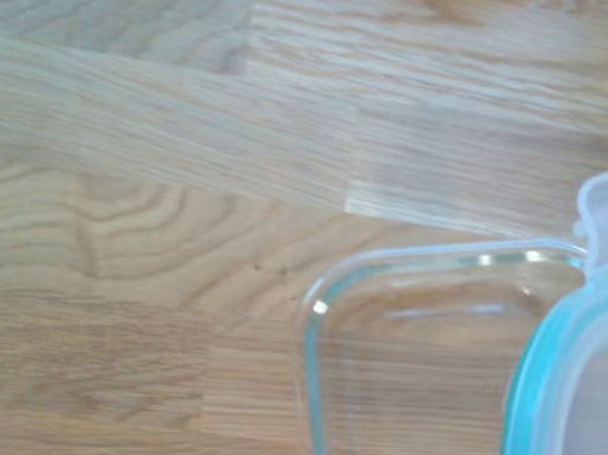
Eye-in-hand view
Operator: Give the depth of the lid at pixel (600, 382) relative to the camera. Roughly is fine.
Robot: about 0.31 m
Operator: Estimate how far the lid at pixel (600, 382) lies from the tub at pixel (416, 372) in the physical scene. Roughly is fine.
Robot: about 0.08 m
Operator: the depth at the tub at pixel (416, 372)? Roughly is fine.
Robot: about 0.31 m
